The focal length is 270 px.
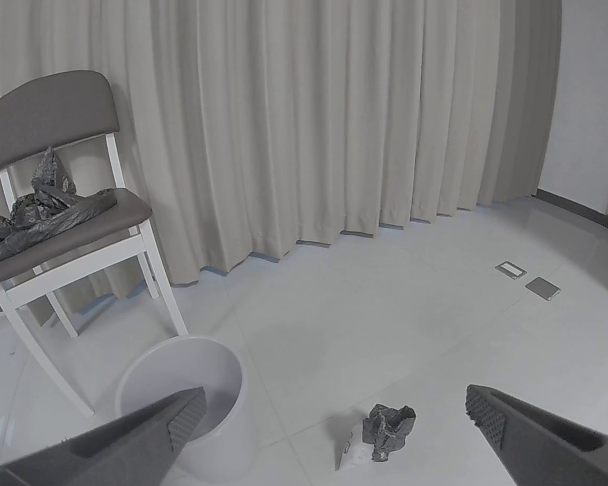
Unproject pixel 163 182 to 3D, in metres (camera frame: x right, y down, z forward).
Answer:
(-0.455, -0.196, 0.831)

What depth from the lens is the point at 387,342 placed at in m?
0.74

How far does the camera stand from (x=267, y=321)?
855 mm

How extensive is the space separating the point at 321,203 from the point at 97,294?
3.314 feet

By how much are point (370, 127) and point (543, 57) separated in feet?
5.63

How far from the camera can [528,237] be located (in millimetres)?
1262

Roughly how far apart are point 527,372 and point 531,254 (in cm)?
82.4

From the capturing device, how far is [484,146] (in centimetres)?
140.4

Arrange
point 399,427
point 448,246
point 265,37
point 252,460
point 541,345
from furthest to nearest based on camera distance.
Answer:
point 448,246
point 265,37
point 541,345
point 252,460
point 399,427

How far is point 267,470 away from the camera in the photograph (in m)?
0.45

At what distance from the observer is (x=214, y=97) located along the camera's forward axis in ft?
2.64

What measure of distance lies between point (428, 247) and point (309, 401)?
3.026 ft

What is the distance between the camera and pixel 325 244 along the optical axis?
1.29 metres

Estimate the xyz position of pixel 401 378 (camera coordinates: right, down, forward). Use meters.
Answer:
(0.245, 0.348, 0.624)

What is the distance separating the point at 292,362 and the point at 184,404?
685 mm

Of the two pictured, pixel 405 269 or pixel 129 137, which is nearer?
pixel 129 137

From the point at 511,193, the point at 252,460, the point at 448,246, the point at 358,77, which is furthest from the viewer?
the point at 511,193

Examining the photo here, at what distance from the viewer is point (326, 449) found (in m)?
0.49

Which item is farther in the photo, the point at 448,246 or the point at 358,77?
the point at 448,246

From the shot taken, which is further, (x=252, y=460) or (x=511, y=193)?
(x=511, y=193)

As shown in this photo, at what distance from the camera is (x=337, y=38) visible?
2.853ft

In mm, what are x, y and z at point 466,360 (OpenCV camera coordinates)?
(450, 327, 643)

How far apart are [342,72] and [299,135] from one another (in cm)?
29.9
